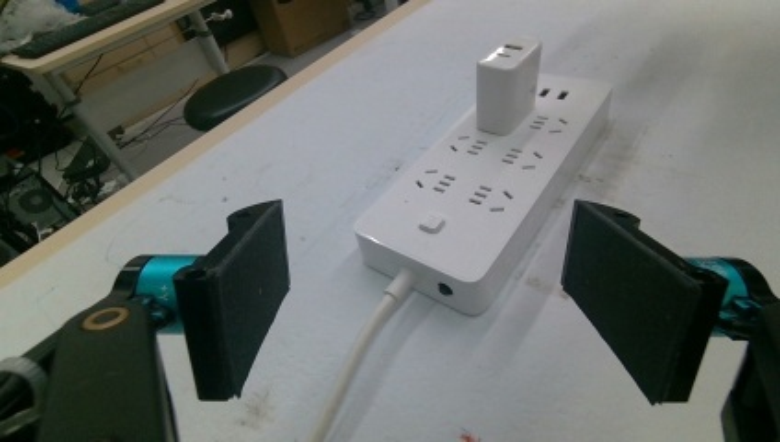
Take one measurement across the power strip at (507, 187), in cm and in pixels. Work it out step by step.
Real size ≈ 8.8 cm
Edges: (437, 143), (547, 213)
Size in pixels = √((547 − 437)² + (213 − 143)²) = 130 px
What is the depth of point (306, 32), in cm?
250.4
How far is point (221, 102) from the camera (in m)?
1.10
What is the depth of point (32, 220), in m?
1.24
